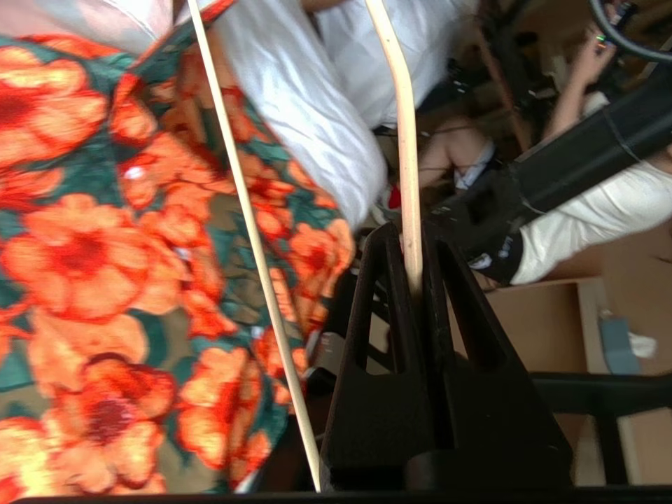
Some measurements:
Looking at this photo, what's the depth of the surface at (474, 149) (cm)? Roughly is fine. 156
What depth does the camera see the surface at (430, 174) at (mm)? 1694
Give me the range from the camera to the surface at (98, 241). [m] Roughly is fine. 0.37
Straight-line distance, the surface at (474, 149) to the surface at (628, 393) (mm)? 1395
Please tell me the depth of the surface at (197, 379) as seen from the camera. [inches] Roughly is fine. 16
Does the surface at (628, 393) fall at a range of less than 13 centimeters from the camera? no
